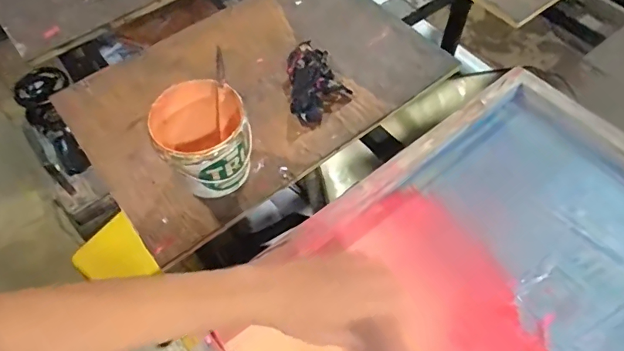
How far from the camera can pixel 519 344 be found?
55.5 cm

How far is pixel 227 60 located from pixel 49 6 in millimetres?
428

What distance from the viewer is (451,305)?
23.00 inches

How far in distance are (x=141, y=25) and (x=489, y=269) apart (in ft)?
5.316

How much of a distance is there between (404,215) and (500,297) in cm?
16.2

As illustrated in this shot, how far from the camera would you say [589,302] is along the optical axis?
577 mm

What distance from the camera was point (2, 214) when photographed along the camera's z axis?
1.724 metres

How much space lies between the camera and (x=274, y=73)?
80.6 cm

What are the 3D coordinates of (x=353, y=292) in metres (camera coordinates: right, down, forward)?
(0.039, 0.108, 0.422)

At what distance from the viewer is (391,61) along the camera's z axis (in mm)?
871

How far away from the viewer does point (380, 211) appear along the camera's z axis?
0.653 m

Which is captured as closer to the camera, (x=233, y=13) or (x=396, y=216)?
(x=396, y=216)

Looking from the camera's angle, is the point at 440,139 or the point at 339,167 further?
the point at 339,167

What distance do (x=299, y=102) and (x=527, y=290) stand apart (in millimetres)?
430

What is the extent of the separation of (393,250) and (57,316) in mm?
404

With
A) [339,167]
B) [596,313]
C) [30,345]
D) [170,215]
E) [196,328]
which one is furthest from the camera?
[339,167]

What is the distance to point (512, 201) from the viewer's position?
0.663 meters

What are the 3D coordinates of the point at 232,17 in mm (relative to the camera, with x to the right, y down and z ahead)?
(-155, -309, 896)

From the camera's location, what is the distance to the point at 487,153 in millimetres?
715

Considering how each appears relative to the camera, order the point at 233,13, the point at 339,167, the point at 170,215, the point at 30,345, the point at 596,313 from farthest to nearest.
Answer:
the point at 339,167, the point at 233,13, the point at 170,215, the point at 596,313, the point at 30,345

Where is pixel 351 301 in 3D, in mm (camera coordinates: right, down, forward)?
(36, 115, 420)

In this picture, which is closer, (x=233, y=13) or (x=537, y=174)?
(x=537, y=174)

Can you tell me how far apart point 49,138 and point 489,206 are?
1.493 metres
